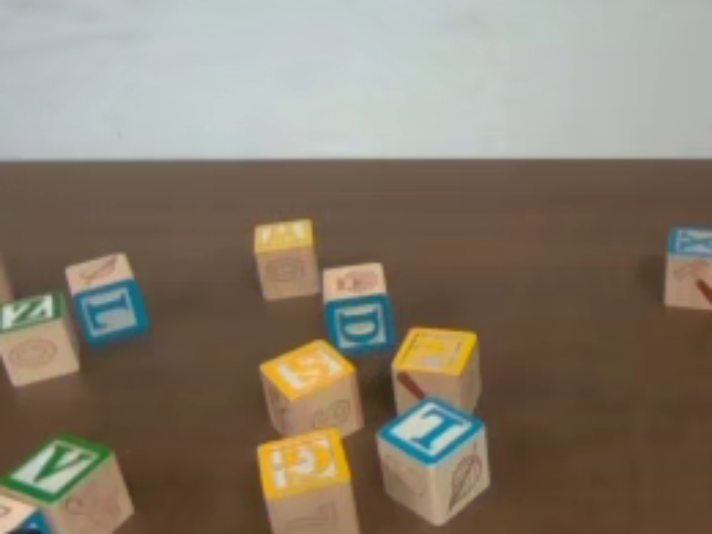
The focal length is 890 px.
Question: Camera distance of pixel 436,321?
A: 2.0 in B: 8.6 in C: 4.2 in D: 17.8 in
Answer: D

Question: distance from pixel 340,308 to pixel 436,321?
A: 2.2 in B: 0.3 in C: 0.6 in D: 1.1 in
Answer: A

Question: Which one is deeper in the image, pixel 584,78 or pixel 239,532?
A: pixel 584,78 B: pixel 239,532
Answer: A

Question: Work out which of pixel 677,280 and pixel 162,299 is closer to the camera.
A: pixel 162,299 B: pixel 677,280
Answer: B

